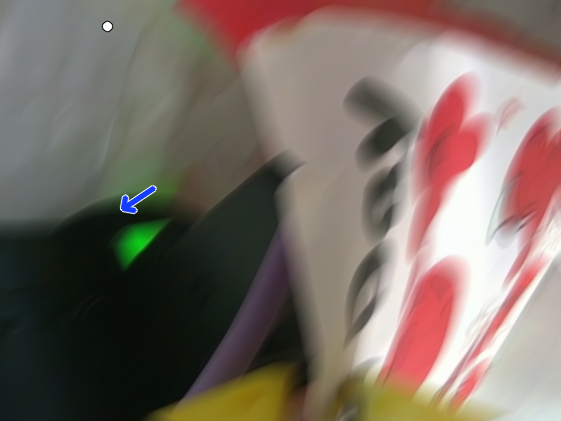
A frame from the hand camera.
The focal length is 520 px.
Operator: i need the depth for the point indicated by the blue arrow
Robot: 0.20 meters
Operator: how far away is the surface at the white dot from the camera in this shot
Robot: 0.17 meters
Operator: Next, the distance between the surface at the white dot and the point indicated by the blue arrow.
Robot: 0.06 meters
